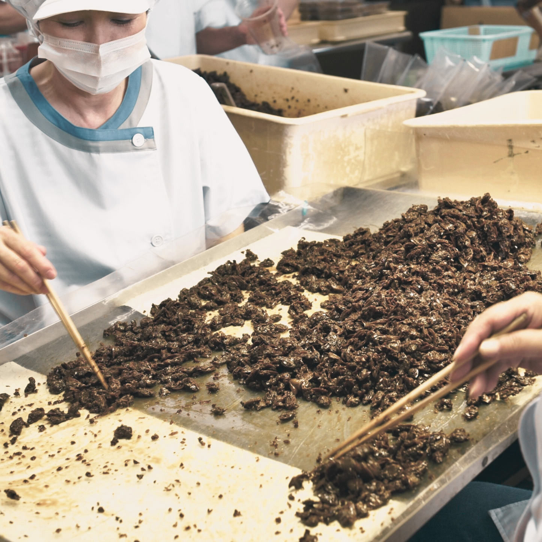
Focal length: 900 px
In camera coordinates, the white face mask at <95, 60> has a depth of 123 centimetres.
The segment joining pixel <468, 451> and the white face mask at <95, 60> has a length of 71 centimetres.
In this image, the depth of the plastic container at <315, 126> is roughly 149 centimetres.
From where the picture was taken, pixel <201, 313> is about 124 centimetres away.
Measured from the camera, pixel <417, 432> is 100 centimetres away.
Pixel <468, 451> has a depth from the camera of 98 centimetres.
